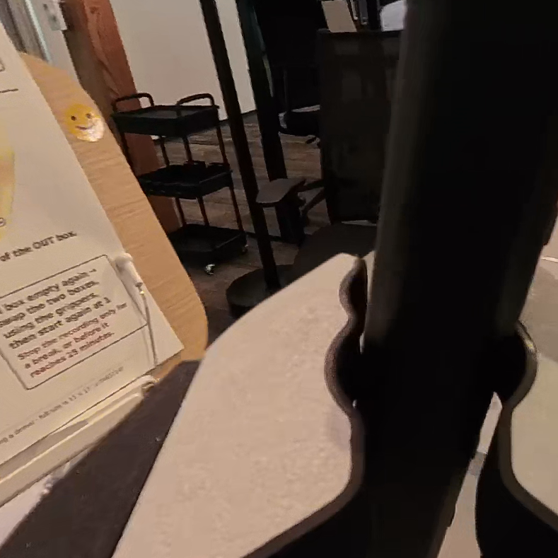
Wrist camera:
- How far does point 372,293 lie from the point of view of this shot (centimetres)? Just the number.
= 9.0
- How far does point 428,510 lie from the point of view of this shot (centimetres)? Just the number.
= 10.6
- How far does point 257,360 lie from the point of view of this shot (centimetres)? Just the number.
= 9.8
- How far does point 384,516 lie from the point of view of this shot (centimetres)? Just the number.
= 11.0
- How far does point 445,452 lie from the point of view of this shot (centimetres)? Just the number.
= 9.8
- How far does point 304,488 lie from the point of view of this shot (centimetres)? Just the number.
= 7.3
